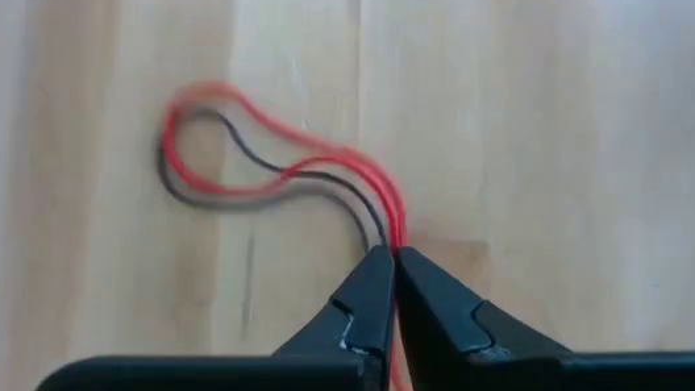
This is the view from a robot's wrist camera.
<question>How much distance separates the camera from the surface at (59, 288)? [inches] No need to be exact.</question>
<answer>5</answer>
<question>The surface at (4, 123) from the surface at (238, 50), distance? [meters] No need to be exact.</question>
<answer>0.08</answer>
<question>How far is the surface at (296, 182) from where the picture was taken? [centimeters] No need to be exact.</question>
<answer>14</answer>
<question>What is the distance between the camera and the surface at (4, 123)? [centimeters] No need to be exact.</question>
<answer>15</answer>
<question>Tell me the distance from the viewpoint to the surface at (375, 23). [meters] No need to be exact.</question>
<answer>0.15</answer>
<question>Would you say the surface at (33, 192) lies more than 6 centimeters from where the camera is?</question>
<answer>Yes.</answer>
